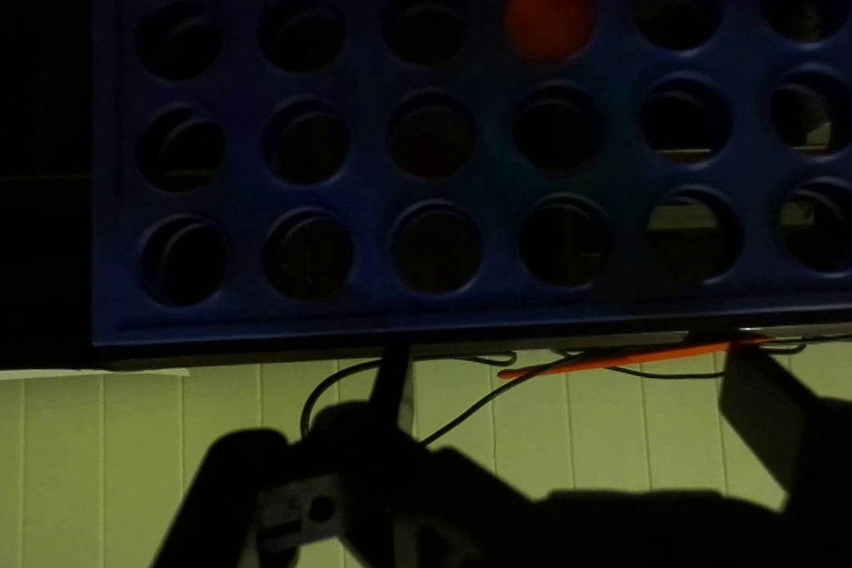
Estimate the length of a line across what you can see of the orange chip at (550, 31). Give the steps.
Real size ≈ 2.4 cm
Edge pixels: (506, 31), (591, 31)
Size in the image = 591 - 506 = 85 px
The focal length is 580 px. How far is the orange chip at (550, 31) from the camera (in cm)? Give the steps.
Depth = focal length · real size / size in the image = 580 · 2.4 / 85 = 16.4 cm
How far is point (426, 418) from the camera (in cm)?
61.1
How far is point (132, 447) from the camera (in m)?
0.609
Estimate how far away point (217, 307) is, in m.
0.158
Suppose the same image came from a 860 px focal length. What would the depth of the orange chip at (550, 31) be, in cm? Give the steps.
Depth = focal length · real size / size in the image = 860 · 2.4 / 85 = 24.3 cm
